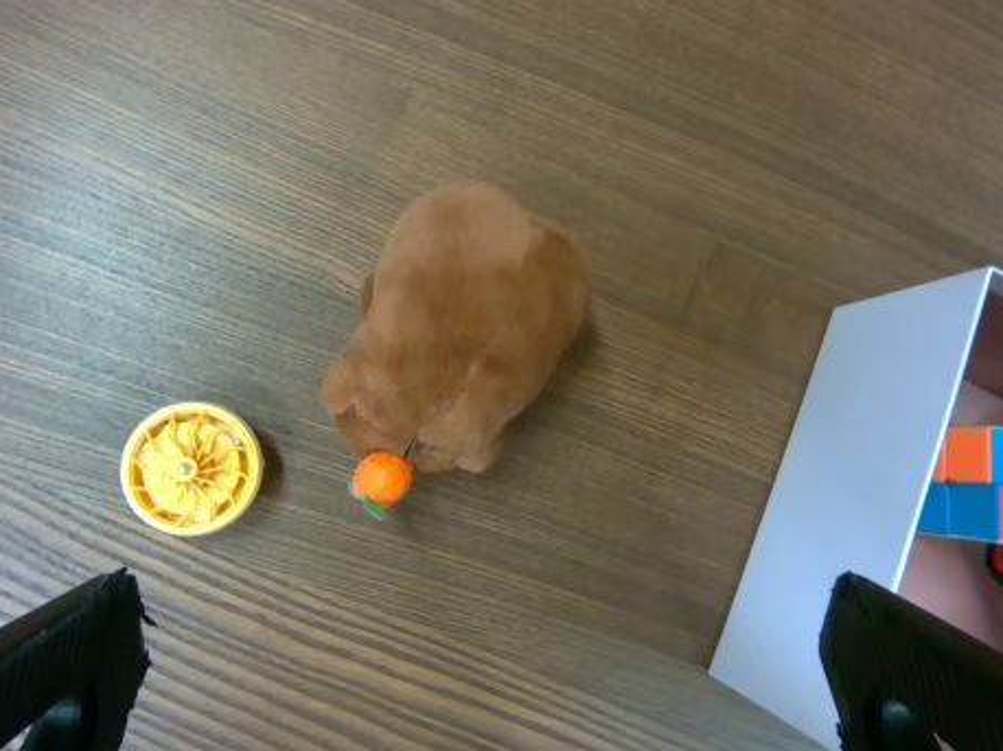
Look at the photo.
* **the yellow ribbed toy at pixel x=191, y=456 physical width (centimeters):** 5.1
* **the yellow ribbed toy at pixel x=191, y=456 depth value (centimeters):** 26.5
